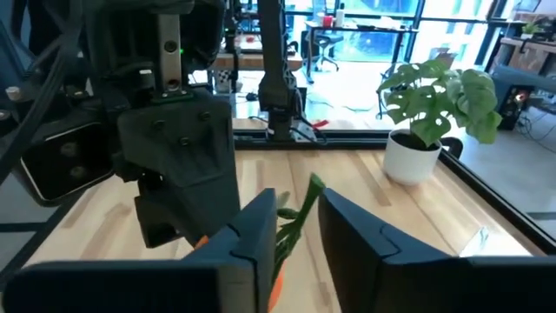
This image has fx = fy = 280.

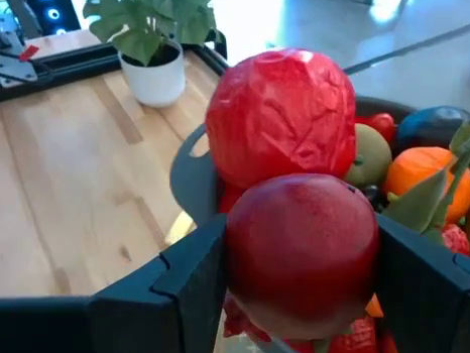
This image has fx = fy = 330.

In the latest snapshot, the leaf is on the left.
